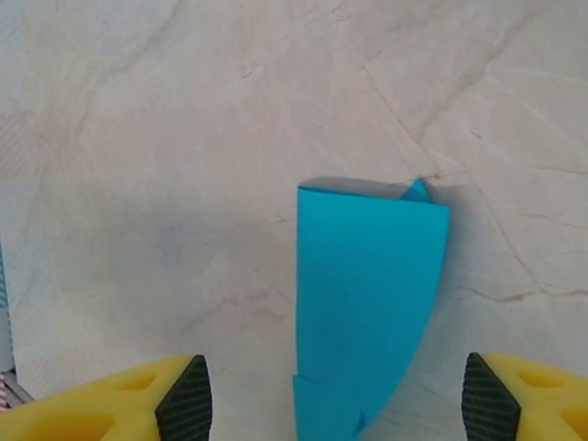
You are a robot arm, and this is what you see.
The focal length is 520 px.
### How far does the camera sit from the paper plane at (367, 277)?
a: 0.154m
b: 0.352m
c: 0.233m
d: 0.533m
c: 0.233m

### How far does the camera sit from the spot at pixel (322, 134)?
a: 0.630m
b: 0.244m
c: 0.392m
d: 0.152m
b: 0.244m

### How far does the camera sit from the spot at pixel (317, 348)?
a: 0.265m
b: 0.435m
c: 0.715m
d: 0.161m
a: 0.265m

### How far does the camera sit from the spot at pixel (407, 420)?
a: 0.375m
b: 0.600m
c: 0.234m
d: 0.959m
c: 0.234m

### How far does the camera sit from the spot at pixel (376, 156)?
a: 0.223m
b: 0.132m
a: 0.223m

